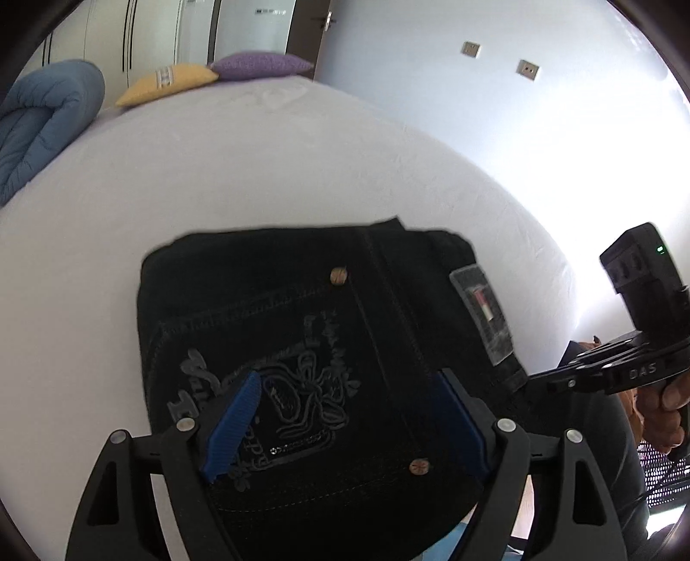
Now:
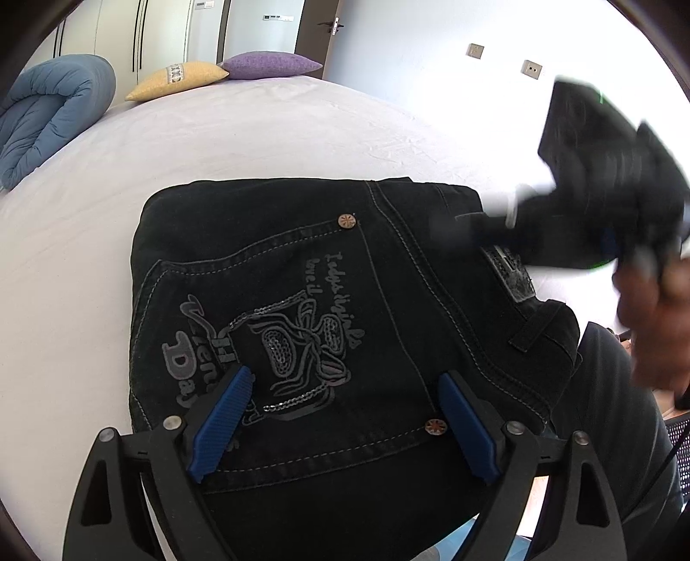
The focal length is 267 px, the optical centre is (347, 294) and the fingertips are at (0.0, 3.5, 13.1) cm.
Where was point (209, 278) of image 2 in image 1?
[209, 333]
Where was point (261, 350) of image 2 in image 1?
[264, 396]
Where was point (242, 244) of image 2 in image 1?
[239, 300]
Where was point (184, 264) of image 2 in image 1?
[185, 319]
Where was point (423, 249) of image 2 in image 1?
[413, 306]
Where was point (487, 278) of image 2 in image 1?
[471, 337]
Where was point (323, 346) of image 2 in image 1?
[324, 396]
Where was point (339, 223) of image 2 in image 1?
[330, 280]
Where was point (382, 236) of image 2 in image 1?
[374, 291]
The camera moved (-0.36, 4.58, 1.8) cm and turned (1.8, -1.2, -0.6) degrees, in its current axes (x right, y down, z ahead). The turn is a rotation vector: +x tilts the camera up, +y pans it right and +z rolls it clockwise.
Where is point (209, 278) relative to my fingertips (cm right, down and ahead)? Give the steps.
Same point in image 1: (209, 333)
Lens distortion: too large to triangulate
Depth ≈ 13.5 cm
Right of the camera ≈ -7.7 cm
Down from the camera ≈ -0.9 cm
From the fingertips = (right, down, depth) - fingertips = (-7.7, -0.9, 13.5) - (0.0, 3.5, 13.1) = (-7.7, -4.4, 0.4) cm
Between the fingers? no
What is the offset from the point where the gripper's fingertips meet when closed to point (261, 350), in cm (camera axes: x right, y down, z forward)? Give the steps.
Same point in image 1: (264, 396)
Lens distortion: too large to triangulate
Depth ≈ 12.2 cm
Right of the camera ≈ -4.1 cm
Down from the camera ≈ 2.7 cm
From the fingertips = (right, down, depth) - fingertips = (-4.1, 2.7, 12.2) - (0.0, 3.5, 13.1) = (-4.1, -0.8, -0.9) cm
Between the fingers? maybe
